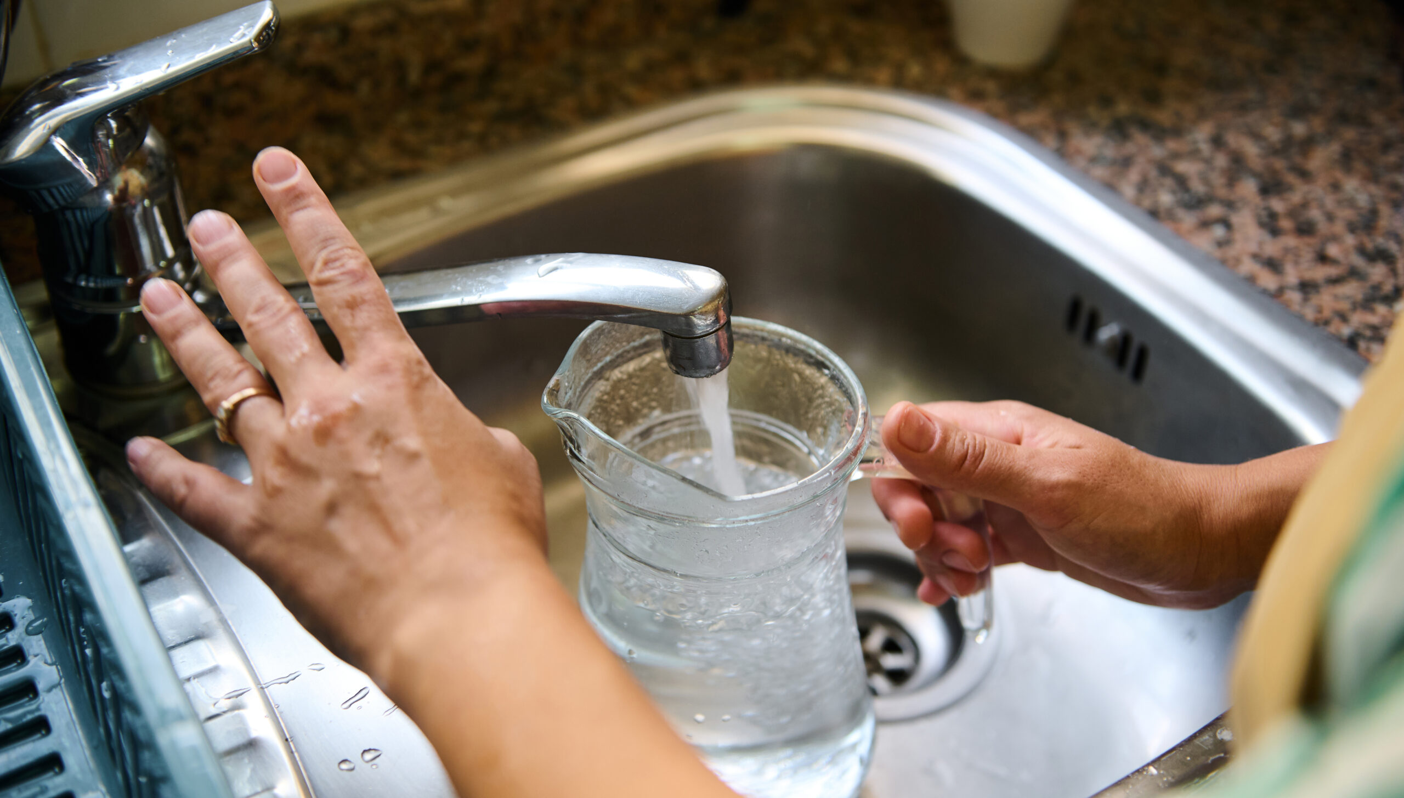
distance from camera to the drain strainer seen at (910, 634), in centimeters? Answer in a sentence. The camera sees the drain strainer seen at (910, 634) at a depth of 77.6 cm.
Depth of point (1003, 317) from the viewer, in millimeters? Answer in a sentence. In this image, the depth of point (1003, 317) is roughly 825 mm.
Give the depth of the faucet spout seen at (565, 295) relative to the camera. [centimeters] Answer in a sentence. The camera sees the faucet spout seen at (565, 295) at a depth of 51.6 cm.
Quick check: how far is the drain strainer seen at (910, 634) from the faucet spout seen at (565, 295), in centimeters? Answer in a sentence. distance from the drain strainer seen at (910, 634) to the faucet spout seen at (565, 295) is roughly 34.1 cm
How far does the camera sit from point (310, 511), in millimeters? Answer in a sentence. Point (310, 511) lies at roughly 469 mm from the camera.
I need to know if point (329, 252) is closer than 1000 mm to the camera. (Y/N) Y
